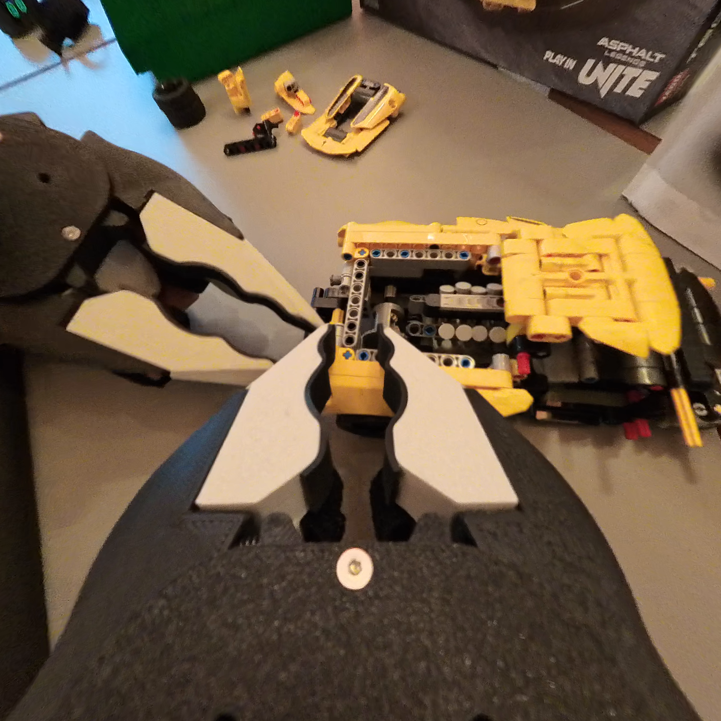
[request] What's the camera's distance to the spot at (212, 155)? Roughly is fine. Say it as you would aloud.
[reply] Thirty-two centimetres
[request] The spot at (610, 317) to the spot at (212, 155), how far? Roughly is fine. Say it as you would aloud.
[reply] Thirty-eight centimetres
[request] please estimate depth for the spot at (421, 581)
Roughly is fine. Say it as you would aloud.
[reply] Five centimetres
